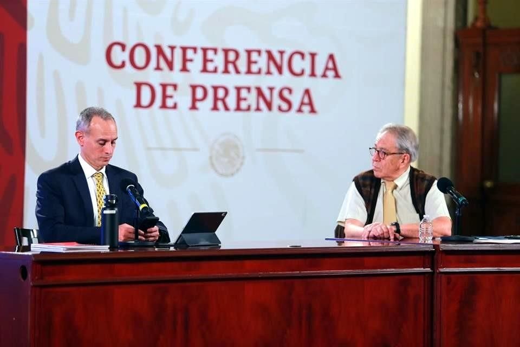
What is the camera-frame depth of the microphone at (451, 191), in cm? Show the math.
Edge pixels: (439, 178), (463, 206)
True span across the line of sight ≈ 17.2 cm
Span in pixels = √((463 − 439)² + (206 − 178)²) = 37 px
Focal length ≈ 1890 px
Distance from the camera = focal length × true span / span in pixels = 1890 × 17.2 / 37 = 878.6 cm
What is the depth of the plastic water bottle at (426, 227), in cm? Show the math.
Edge pixels: (425, 215), (425, 243)
True span across the line of sight ≈ 13.4 cm
Span in pixels = 243 − 215 = 28 px
Distance from the camera = focal length × true span / span in pixels = 1890 × 13.4 / 28 = 904.5 cm
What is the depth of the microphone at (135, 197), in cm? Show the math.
Edge pixels: (124, 178), (149, 216)
True span across the line of sight ≈ 17.9 cm
Span in pixels = √((149 − 124)² + (216 − 178)²) = 45 px
Distance from the camera = focal length × true span / span in pixels = 1890 × 17.9 / 45 = 751.8 cm
